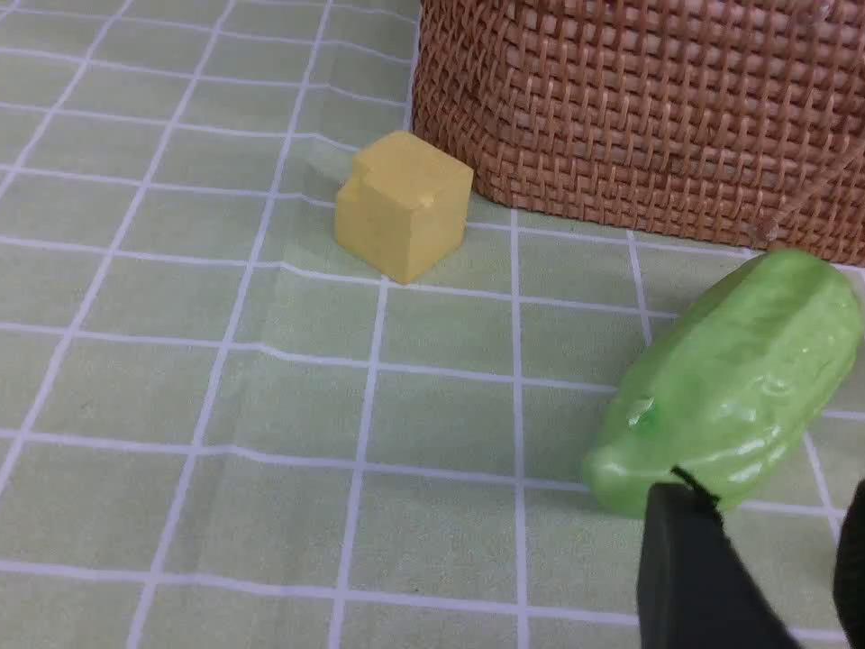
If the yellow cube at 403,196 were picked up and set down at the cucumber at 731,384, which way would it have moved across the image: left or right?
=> right
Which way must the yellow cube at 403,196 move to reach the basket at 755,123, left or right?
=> right
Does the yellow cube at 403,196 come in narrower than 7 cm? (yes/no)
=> yes
